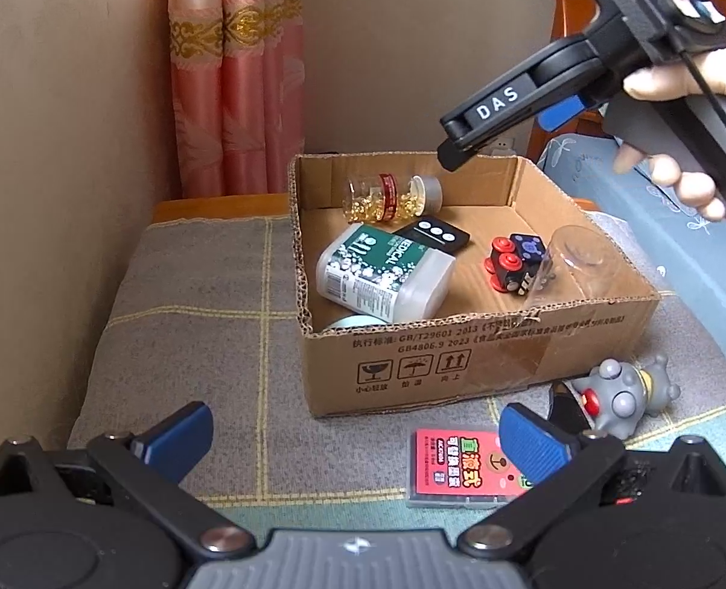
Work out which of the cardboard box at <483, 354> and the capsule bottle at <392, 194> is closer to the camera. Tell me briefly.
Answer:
The cardboard box is the nearer one.
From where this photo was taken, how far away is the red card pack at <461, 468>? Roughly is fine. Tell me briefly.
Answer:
About 25 centimeters from the camera.
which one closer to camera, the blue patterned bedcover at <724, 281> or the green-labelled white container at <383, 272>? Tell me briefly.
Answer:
Closer: the green-labelled white container
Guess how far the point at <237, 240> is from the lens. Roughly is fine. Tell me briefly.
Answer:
Depth: 41 centimeters.
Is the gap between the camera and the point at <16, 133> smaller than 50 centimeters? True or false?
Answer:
True
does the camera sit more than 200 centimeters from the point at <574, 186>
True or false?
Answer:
False
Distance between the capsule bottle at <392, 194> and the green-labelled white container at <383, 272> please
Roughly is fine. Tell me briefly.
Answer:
About 14 centimeters apart.
